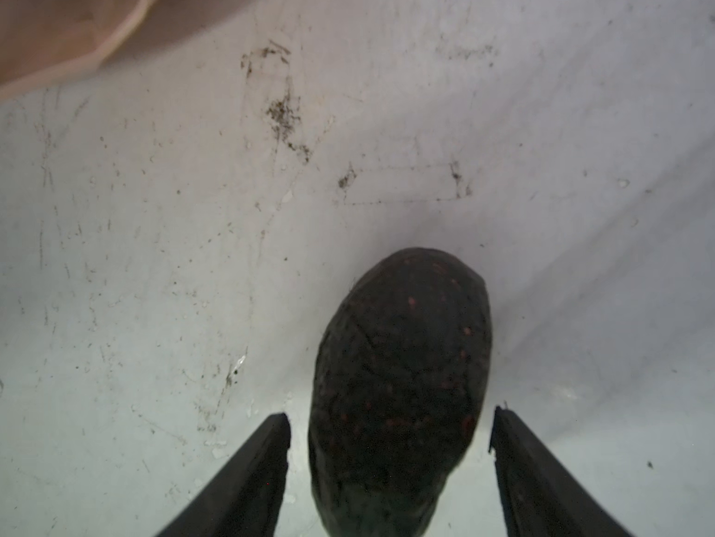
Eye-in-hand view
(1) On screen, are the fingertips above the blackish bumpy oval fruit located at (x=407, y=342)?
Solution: no
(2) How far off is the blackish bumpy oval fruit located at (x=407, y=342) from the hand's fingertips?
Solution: 1.1 inches
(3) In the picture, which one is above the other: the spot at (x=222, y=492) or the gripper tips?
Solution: the gripper tips
